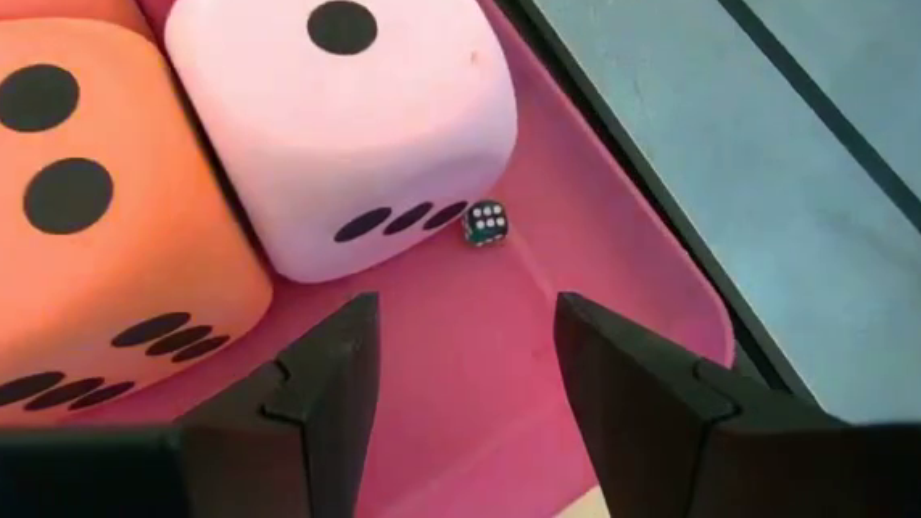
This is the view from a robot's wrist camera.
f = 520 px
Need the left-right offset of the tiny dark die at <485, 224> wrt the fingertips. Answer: My estimate is 1.1 cm right.
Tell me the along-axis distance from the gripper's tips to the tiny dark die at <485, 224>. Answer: About 8.9 cm along the axis.
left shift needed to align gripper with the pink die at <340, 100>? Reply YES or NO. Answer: YES
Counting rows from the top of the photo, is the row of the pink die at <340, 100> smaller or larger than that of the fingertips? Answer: The row number is smaller for the pink die at <340, 100>.
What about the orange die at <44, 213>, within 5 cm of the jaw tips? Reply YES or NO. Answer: NO
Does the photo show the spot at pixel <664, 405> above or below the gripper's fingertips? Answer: In the photo, the spot at pixel <664, 405> is below the gripper's fingertips.
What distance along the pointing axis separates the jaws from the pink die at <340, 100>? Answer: 3.3 cm along the approach axis.
